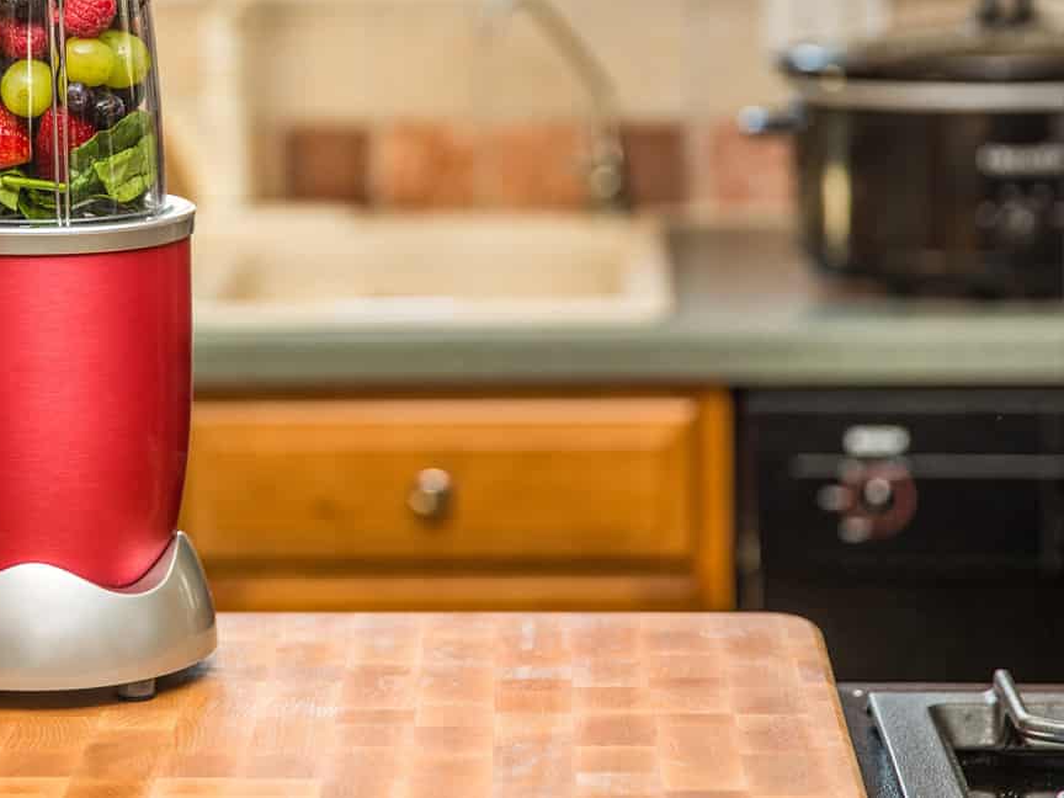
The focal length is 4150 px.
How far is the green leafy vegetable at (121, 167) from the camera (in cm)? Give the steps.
Opposite edges: (98, 177), (154, 148)
True span ≈ 2.7 cm
Span in the image = √((154 - 98)² + (177 - 148)²) = 63 px
Distance = focal length × true span / span in the image = 4150 × 2.7 / 63 = 177.9 cm
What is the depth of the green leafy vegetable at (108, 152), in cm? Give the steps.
Opposite edges: (125, 115), (125, 203)
True span ≈ 3.8 cm
Span in the image = 203 - 115 = 88 px
Distance = focal length × true span / span in the image = 4150 × 3.8 / 88 = 179.2 cm
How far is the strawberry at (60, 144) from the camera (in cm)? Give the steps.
Opposite edges: (75, 115), (39, 174)
True span ≈ 3.0 cm
Span in the image = √((75 - 39)² + (174 - 115)²) = 69 px
Distance = focal length × true span / span in the image = 4150 × 3.0 / 69 = 180.4 cm
